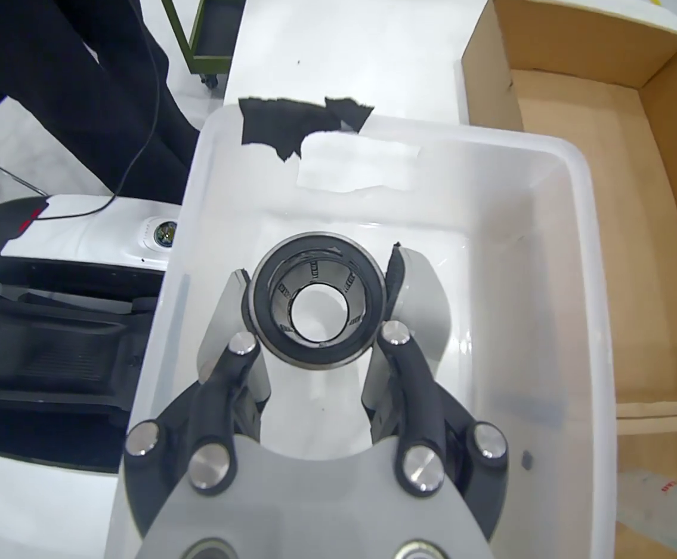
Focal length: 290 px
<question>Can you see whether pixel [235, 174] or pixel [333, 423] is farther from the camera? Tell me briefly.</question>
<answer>It's pixel [333, 423].</answer>
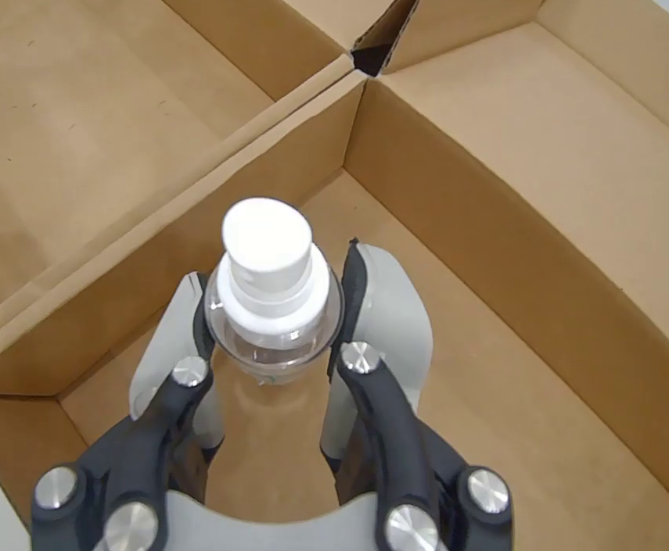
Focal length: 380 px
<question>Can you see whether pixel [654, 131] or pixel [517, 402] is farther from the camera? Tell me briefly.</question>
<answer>It's pixel [654, 131].</answer>
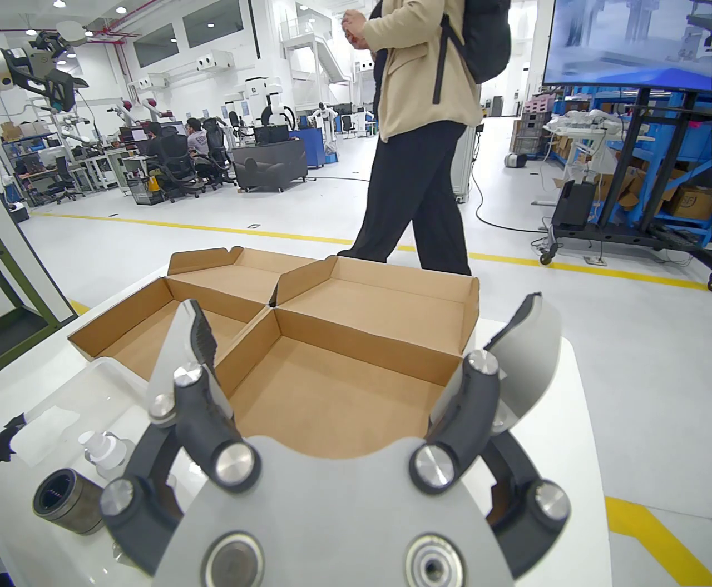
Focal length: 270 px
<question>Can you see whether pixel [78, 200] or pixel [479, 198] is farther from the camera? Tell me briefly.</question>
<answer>It's pixel [78, 200].</answer>
